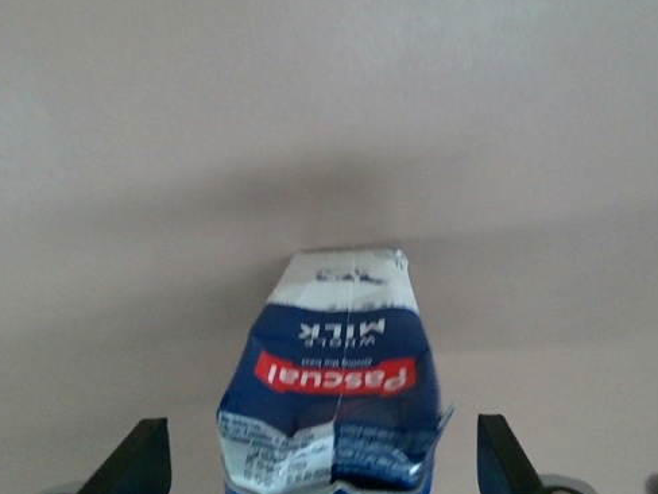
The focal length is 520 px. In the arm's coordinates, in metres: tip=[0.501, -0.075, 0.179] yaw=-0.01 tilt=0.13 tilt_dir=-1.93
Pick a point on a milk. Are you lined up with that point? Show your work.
Milk: pixel (335, 401)
Spot straight below the gripper: (323, 424)
Offset right in the image ≈ 0.004 m
Offset up in the image ≈ 0.011 m
Image right, in the arm's axes = (cos(yaw), sin(yaw)) = (cos(-0.01), sin(-0.01)) = (1.000, -0.010)
Image up, in the arm's axes = (-sin(yaw), cos(yaw)) = (0.010, 1.000)
Move = offset right × image right + offset up × image up = 0.004 × (1.000, -0.010) + 0.011 × (0.010, 1.000) = (0.004, 0.011) m
Target = tip + move = (0.501, -0.075) + (0.004, 0.011) = (0.505, -0.064) m
Distance to move = √(0.004² + 0.011²) = 0.012 m
Lined up (within 0.02 m)? 0.012 < 0.02, so yes
